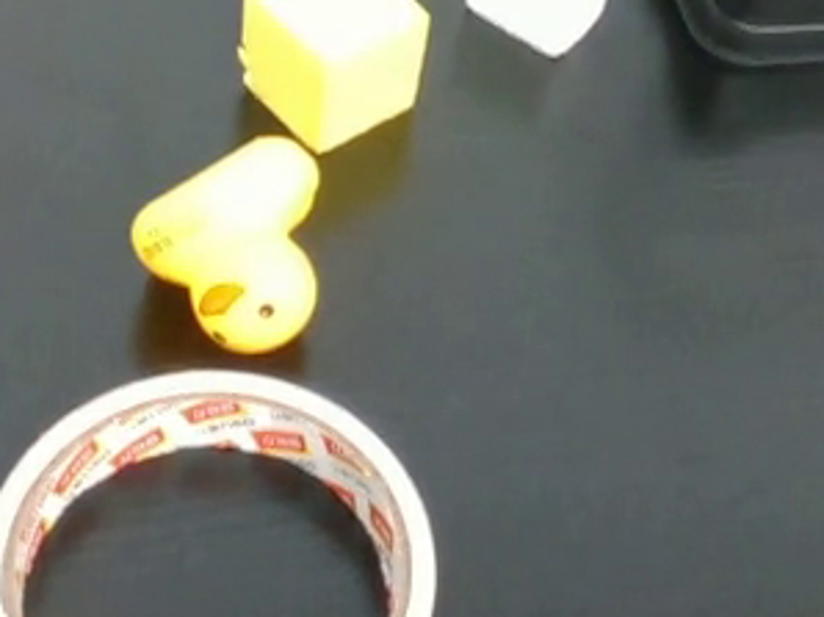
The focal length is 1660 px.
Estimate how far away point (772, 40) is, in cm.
50.6
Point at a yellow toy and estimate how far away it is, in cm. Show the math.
Pixel: (214, 233)
Edge pixels: (204, 172), (300, 331)
Apparent size = √((300 - 204)² + (331 - 172)²) = 186 px
Real size ≈ 4.4 cm
Distance from the camera = focal length × real size / apparent size = 1660 × 4.4 / 186 = 39.3 cm
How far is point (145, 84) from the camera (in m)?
0.471
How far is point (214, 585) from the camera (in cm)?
36.2
